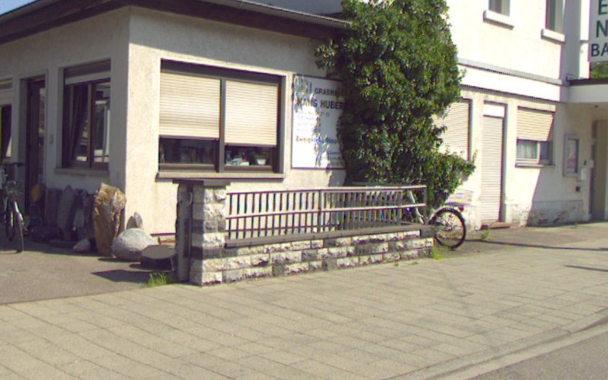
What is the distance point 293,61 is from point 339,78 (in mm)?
795

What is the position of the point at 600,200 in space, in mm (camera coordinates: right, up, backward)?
(7933, -272, -23404)

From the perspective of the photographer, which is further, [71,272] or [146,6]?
[146,6]

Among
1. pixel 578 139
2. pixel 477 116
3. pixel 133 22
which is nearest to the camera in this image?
pixel 133 22

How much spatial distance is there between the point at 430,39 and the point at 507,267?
18.0 feet

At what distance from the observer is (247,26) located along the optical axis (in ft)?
38.4

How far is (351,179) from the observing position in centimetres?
1332

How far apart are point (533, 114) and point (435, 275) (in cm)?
1034

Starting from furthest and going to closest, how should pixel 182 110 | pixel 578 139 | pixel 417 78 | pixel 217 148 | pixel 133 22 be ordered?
pixel 578 139 > pixel 417 78 > pixel 217 148 > pixel 182 110 > pixel 133 22

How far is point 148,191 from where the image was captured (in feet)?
26.5

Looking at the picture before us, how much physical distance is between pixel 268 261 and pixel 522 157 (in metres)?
11.6

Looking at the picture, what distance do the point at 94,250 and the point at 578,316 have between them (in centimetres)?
522

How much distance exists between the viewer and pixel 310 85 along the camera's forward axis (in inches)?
509

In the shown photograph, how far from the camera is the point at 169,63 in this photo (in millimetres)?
10638

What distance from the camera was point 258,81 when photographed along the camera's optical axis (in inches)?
474

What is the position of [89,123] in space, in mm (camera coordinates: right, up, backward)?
(-2743, 824, -9620)

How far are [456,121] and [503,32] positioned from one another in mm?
2705

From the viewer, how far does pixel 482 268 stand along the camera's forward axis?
11273 millimetres

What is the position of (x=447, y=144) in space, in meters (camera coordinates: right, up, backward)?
(2.82, 0.90, -16.65)

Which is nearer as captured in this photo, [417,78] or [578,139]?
[417,78]

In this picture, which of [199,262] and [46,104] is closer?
[199,262]

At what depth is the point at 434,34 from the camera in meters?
16.0

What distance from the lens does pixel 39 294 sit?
7.24 metres
